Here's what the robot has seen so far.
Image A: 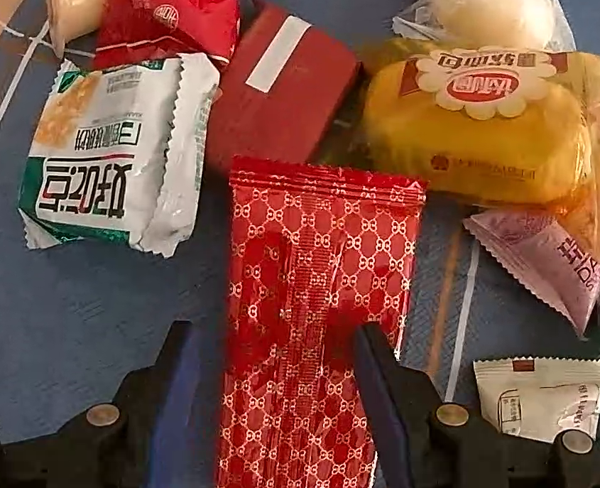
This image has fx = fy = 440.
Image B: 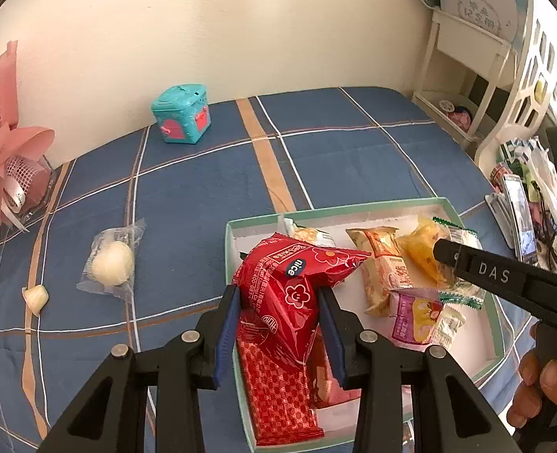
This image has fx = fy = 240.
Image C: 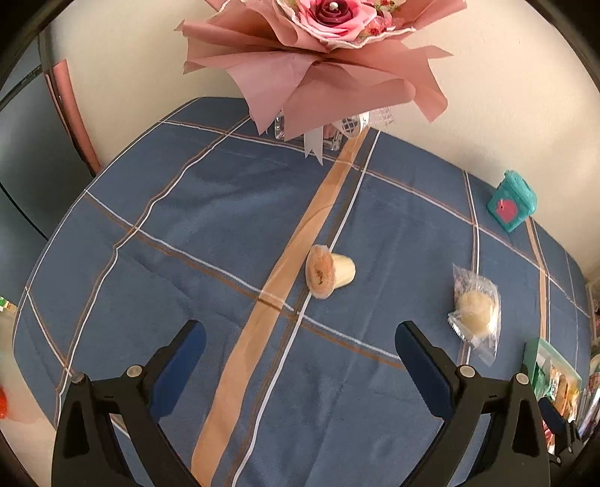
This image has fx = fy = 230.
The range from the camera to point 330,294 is 22 cm.
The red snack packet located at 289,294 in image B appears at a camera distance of 11 cm.
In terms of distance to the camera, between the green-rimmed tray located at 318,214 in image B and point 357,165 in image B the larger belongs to point 357,165 in image B.
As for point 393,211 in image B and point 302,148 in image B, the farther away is point 302,148 in image B.
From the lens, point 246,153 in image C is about 31 cm away.
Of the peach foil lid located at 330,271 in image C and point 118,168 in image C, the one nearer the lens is the peach foil lid located at 330,271 in image C.
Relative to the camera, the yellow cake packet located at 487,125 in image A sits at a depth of 11 cm.
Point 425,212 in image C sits 28 cm from the camera.
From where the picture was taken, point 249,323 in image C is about 20 cm away.
